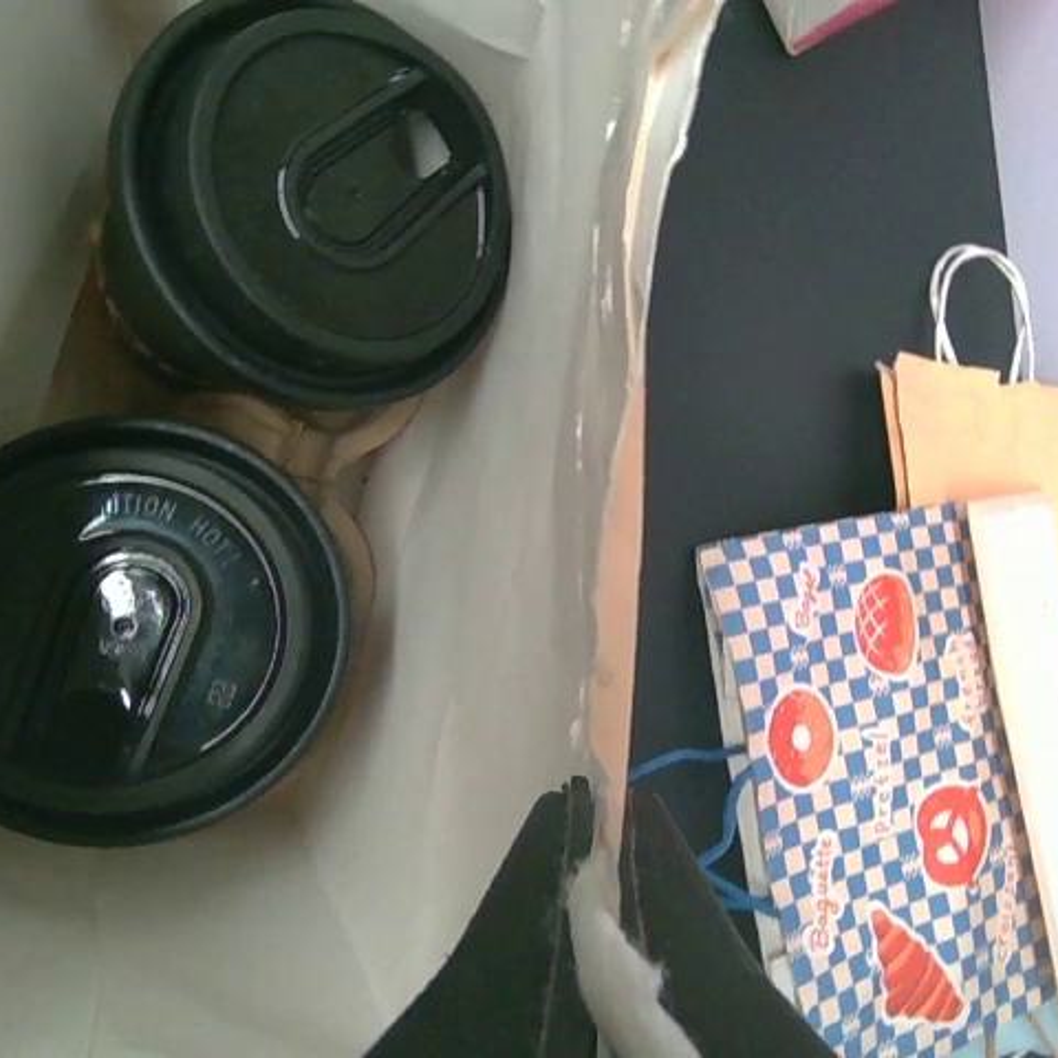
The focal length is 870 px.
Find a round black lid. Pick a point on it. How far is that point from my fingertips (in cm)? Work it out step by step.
Where the fingertips would meet: pixel (598, 831), depth ≈ 9.6 cm
Round black lid: pixel (113, 638), depth ≈ 17.6 cm
Forward = object depth - fingertip depth = 17.6 - 9.6 = 8.0 cm
Right of the fingertips ≈ -9.7 cm
Down from the fingertips ≈ -1.1 cm
Total distance = sqrt(forward^2 + right^2 + down^2) = sqrt(8.0^2 + (-9.7)^2 + (-1.1)^2) = 12.6 cm
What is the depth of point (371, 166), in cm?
19.2
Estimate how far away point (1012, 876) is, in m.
0.46
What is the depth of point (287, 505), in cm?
19.3
